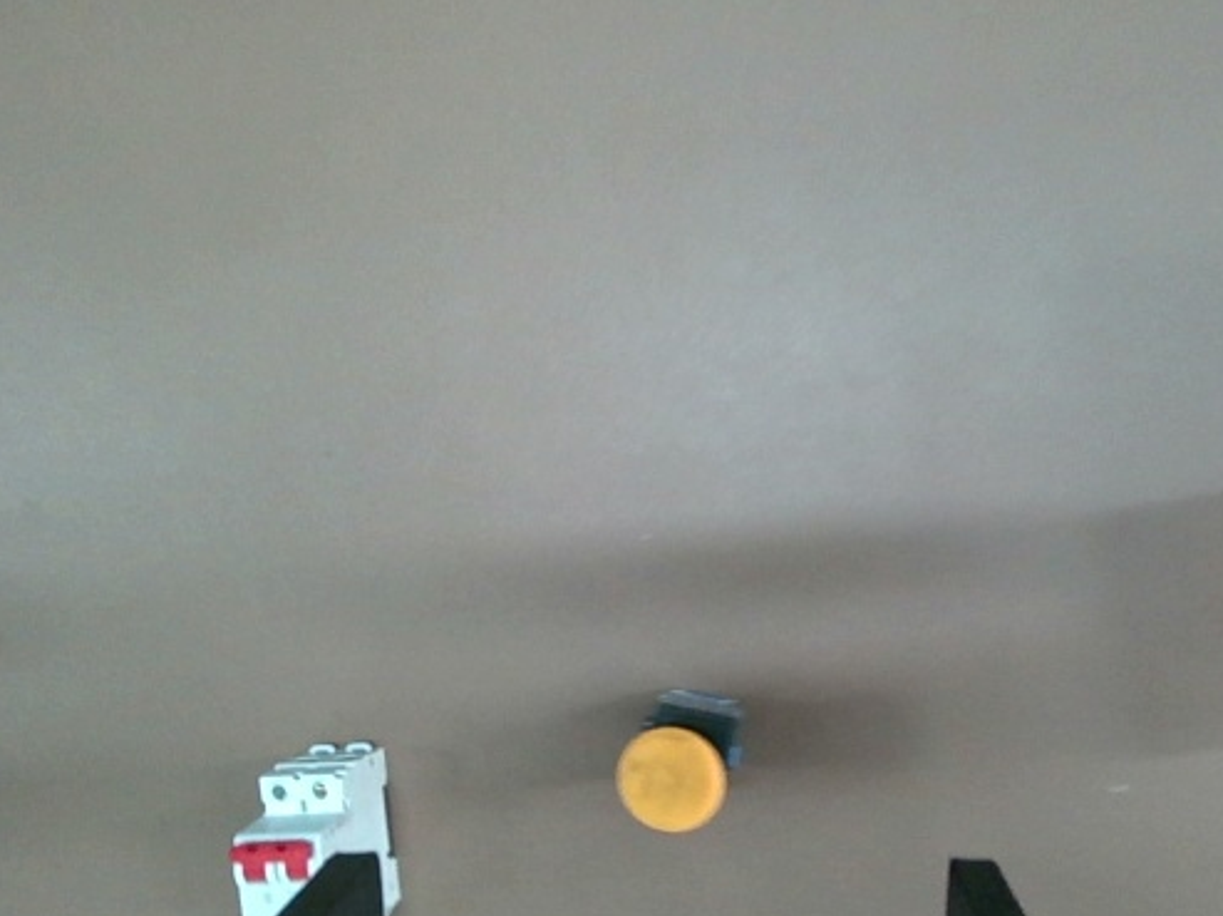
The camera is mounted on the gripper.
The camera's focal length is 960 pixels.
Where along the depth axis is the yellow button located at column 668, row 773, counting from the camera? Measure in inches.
Roughly 13.7in from the viewpoint.

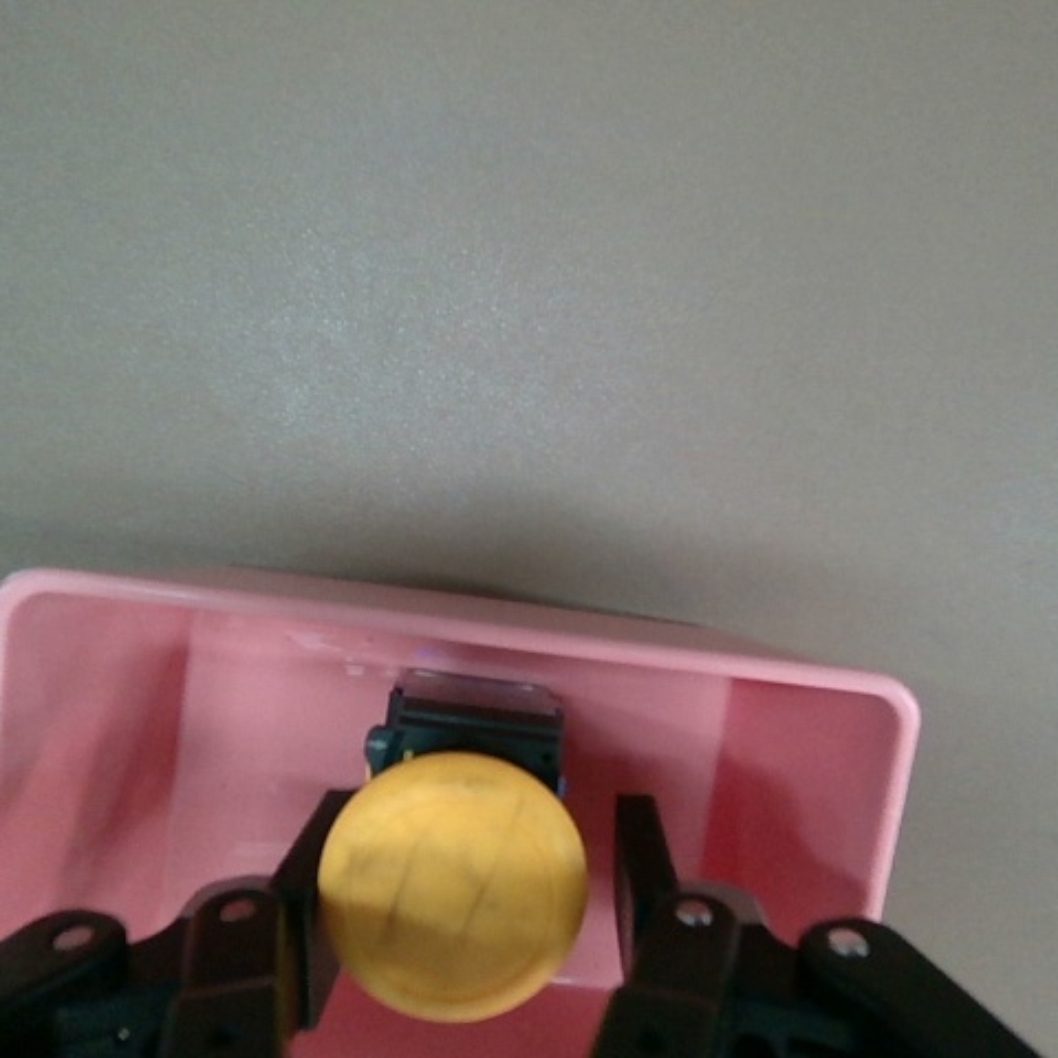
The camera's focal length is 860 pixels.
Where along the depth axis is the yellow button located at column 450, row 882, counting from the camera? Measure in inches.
Roughly 4.8in from the viewpoint.

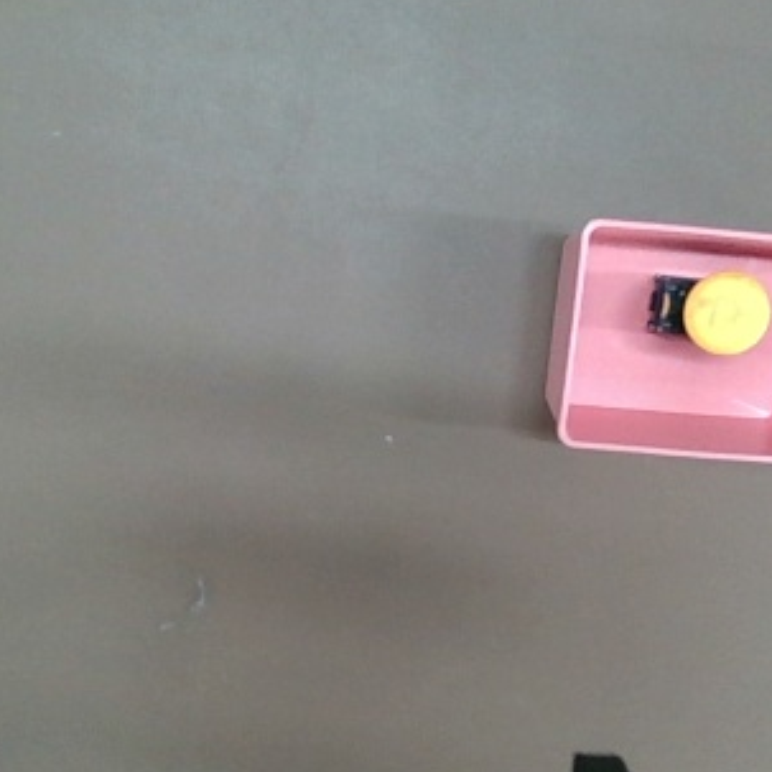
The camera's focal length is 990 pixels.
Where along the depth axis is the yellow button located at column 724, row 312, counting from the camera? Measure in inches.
Roughly 17.8in from the viewpoint.

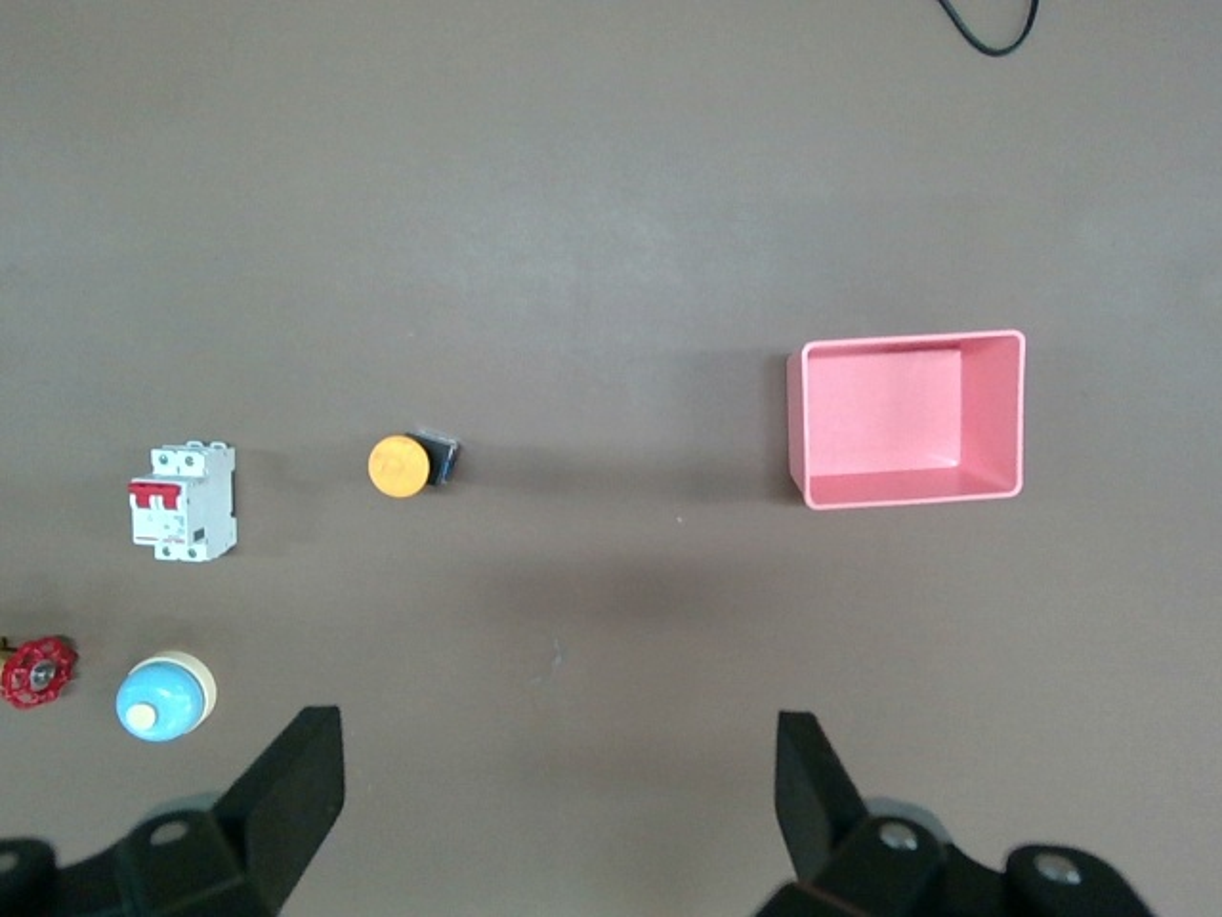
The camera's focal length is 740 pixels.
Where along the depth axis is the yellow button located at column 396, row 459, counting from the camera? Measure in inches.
Roughly 18.1in from the viewpoint.

